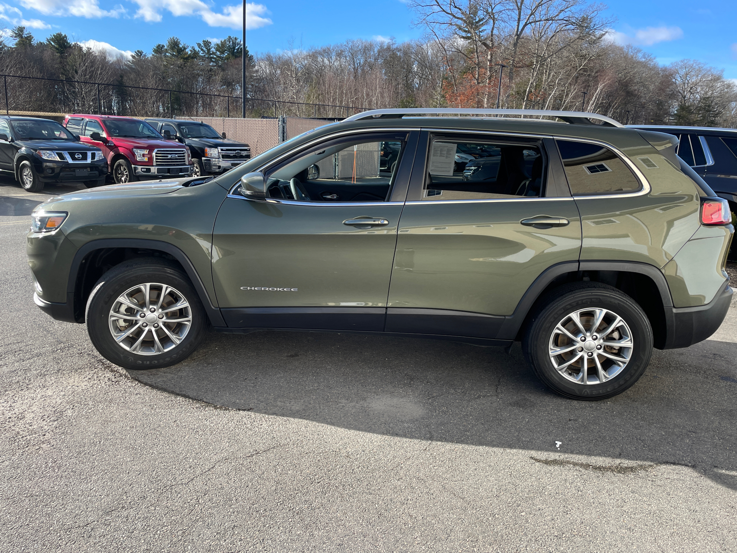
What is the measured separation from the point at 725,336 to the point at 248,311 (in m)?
4.49

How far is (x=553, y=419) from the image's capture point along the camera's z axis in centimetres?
345

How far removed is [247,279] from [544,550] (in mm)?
2405

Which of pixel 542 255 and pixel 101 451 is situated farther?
pixel 542 255

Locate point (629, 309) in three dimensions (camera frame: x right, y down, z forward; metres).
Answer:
(1.71, 0.22, 3.53)

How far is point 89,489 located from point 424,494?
5.35 feet

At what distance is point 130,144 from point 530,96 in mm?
42199

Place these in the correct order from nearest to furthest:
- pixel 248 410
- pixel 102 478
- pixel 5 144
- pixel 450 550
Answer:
pixel 450 550 < pixel 102 478 < pixel 248 410 < pixel 5 144

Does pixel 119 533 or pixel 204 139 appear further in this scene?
pixel 204 139

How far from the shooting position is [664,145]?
3.60 metres

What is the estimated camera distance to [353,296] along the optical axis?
3.66m

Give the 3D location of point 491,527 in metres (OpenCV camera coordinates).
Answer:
(0.56, 1.14, 2.44)

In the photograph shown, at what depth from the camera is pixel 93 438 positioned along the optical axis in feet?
9.99

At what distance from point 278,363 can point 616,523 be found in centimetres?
251

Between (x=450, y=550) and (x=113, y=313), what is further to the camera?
(x=113, y=313)

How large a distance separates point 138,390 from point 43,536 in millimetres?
1406

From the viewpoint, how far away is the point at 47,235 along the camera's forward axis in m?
3.78

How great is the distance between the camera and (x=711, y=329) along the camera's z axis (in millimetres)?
3650

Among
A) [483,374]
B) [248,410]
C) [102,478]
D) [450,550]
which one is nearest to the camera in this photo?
[450,550]

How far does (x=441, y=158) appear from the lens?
3795 mm

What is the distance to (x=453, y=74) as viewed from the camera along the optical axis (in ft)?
172

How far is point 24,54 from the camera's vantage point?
2052 inches

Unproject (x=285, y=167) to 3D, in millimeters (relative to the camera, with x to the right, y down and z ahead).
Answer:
(-593, -778, 3836)
